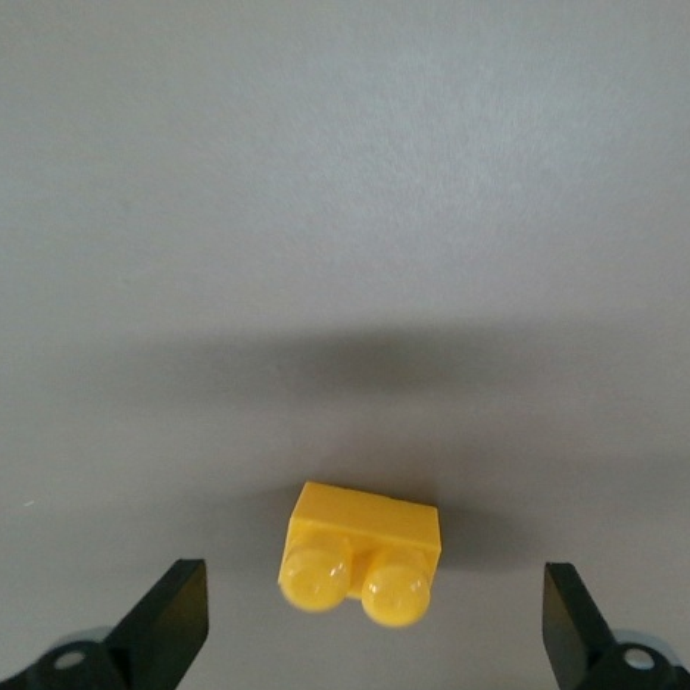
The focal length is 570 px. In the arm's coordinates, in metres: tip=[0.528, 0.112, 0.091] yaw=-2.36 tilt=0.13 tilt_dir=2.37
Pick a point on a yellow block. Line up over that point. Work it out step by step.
Yellow block: at (361, 545)
Spot straight below the gripper: (390, 451)
Gap right in the image ≈ -0.011 m
Gap up in the image ≈ -0.025 m
Image right, in the arm's axes = (cos(yaw), sin(yaw)) = (cos(-2.36), sin(-2.36)) = (-0.710, -0.704)
Image up, in the arm's axes = (-sin(yaw), cos(yaw)) = (0.704, -0.710)
Move = gap right × image right + gap up × image up = -0.011 × (-0.710, -0.704) + (-0.025) × (0.704, -0.710) = (-0.010, 0.025) m
Goal = tip + move = (0.528, 0.112) + (-0.010, 0.025) = (0.518, 0.137) m
Length of the move = √((-0.010)² + 0.025²) = 0.027 m
Lined up before moving (within 0.02 m)? 0.027 ≥ 0.02, so no
